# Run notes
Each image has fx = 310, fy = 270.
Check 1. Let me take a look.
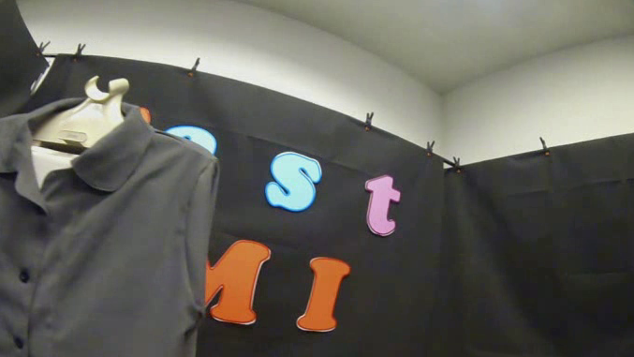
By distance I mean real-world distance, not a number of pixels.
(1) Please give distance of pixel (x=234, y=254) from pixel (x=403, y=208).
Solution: 0.765 m
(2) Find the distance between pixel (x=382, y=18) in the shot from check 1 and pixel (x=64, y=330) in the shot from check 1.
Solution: 2.765 m
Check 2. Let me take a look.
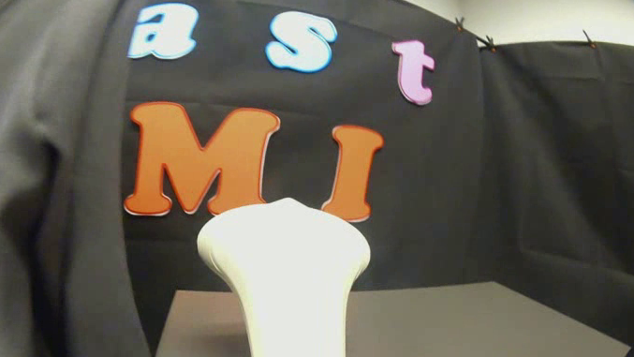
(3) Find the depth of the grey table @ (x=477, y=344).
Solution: 0.263 m
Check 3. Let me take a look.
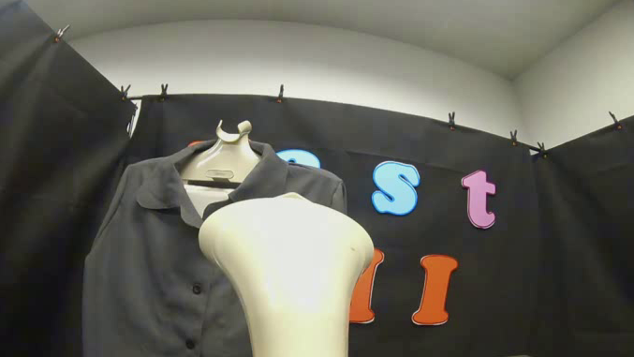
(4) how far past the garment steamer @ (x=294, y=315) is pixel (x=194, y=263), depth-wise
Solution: 0.311 m
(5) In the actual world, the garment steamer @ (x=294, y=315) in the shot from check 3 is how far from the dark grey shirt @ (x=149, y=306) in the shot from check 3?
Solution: 0.399 m
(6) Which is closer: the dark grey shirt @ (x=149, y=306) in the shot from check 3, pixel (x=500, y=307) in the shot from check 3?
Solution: The dark grey shirt @ (x=149, y=306) in the shot from check 3
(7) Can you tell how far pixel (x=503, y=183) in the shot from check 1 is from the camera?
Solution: 1.264 m
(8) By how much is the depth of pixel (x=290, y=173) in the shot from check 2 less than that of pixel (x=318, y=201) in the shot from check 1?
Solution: 0.353 m
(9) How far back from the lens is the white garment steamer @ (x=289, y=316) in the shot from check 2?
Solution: 0.106 m
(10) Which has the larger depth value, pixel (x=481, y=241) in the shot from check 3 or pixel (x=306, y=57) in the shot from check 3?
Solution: Pixel (x=306, y=57) in the shot from check 3
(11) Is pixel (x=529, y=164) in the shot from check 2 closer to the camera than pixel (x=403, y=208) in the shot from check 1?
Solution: Yep
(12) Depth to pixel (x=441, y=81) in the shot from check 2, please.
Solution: 1.005 m
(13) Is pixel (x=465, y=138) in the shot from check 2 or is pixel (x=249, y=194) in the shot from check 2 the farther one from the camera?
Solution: Pixel (x=465, y=138) in the shot from check 2
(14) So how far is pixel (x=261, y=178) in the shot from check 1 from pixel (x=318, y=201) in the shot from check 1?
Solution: 0.237 m
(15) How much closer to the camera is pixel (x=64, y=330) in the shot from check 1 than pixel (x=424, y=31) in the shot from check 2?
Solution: 0.796 m
